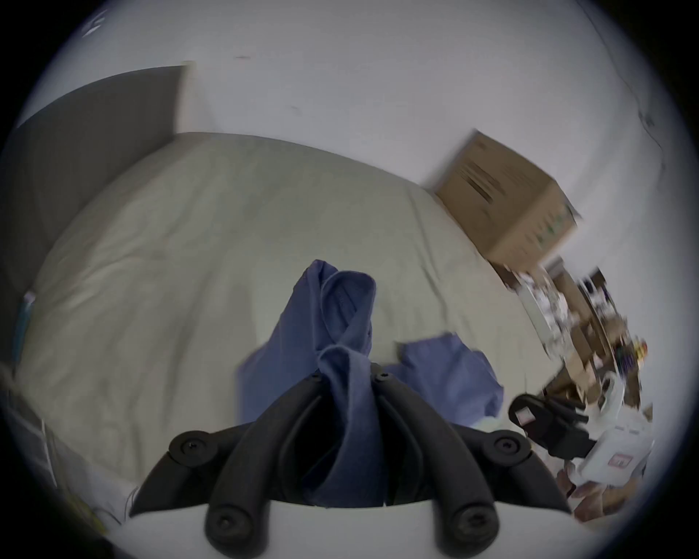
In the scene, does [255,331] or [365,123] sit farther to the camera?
[365,123]

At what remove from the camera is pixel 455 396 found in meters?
0.290

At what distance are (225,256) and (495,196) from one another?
3.478 ft

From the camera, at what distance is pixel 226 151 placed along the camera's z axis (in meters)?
0.597

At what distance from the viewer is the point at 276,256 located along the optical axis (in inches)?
14.66

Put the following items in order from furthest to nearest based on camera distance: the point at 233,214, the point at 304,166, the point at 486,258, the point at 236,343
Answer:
1. the point at 486,258
2. the point at 304,166
3. the point at 233,214
4. the point at 236,343

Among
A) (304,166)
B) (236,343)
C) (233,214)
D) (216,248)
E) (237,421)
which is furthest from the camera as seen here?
(304,166)

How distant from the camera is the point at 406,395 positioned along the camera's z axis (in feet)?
0.246

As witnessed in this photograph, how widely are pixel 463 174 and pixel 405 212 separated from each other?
0.590m

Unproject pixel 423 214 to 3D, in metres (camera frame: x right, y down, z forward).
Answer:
(0.302, -0.271, 0.792)

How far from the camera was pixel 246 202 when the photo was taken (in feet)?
1.455

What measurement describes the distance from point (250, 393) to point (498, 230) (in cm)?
100.7

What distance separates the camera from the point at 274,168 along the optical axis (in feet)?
1.985

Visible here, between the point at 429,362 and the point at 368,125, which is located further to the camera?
the point at 368,125

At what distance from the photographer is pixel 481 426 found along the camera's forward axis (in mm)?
280

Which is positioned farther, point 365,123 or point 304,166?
point 365,123

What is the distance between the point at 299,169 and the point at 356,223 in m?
0.333

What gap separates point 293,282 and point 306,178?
1.458 ft

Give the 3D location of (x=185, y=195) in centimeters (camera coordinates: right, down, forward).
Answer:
(-41.1, -21.3, 38.4)

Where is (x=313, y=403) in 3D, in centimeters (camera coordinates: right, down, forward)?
(-1.5, 5.0, 7.4)

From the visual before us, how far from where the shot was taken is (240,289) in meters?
0.302

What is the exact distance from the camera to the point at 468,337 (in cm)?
42.5

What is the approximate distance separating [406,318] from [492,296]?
1.414 ft
